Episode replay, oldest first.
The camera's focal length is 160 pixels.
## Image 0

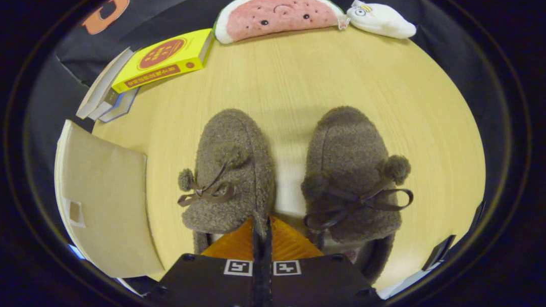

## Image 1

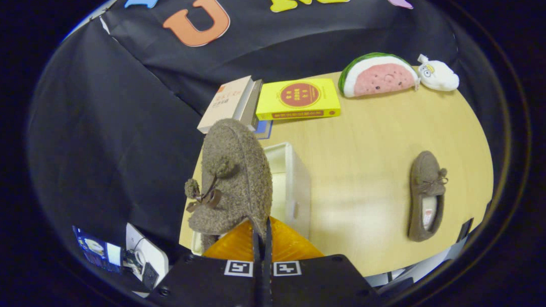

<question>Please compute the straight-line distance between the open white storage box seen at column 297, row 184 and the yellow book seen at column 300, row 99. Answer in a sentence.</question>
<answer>The actual distance between the open white storage box seen at column 297, row 184 and the yellow book seen at column 300, row 99 is close to 33.9 centimeters.</answer>
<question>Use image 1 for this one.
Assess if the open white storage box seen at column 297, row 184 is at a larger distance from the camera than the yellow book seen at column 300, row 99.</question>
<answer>nope</answer>
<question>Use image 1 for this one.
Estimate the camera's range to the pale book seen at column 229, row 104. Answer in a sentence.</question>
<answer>The depth of the pale book seen at column 229, row 104 is 53.0 centimeters.</answer>
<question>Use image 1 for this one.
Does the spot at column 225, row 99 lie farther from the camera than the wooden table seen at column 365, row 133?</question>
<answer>yep</answer>
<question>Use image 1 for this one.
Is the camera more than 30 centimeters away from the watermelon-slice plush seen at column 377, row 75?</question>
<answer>yep</answer>
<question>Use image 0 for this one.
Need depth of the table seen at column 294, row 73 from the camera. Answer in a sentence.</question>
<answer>The z-distance from the camera to the table seen at column 294, row 73 is 23.7 centimeters.</answer>
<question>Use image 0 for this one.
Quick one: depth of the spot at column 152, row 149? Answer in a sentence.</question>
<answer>Judging by eye, the spot at column 152, row 149 is 22.6 centimeters from the camera.</answer>
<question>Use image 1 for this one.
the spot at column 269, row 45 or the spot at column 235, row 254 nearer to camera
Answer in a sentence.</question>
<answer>Of the spot at column 269, row 45 and the spot at column 235, row 254, the camera is closer to the spot at column 235, row 254.</answer>
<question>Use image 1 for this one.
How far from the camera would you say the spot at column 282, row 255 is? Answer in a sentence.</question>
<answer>The distance from the camera to the spot at column 282, row 255 is 8.2 centimeters.</answer>
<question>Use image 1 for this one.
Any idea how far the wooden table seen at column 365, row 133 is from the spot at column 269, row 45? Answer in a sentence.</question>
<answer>distance from the wooden table seen at column 365, row 133 to the spot at column 269, row 45 is roughly 59.5 centimeters</answer>
